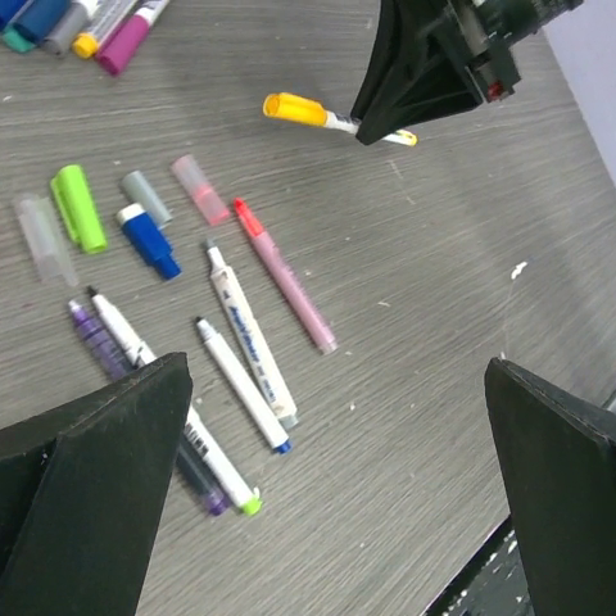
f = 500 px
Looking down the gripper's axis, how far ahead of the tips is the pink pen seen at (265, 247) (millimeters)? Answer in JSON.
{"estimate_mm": 131}

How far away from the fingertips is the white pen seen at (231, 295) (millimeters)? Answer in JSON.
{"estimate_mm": 135}

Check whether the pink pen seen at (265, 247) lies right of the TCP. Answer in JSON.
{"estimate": false}

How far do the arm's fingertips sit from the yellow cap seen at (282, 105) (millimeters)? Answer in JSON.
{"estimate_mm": 179}

